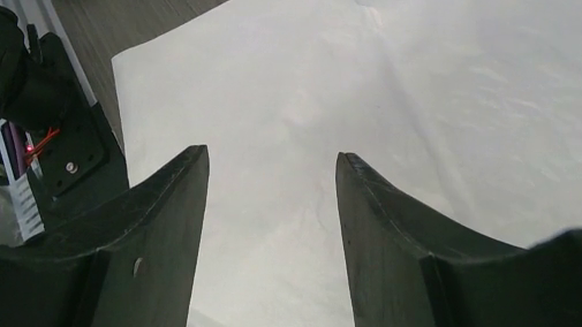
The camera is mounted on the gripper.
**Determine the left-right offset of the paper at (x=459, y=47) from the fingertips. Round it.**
6 inches right

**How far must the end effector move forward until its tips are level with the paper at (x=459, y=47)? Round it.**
About 7 inches

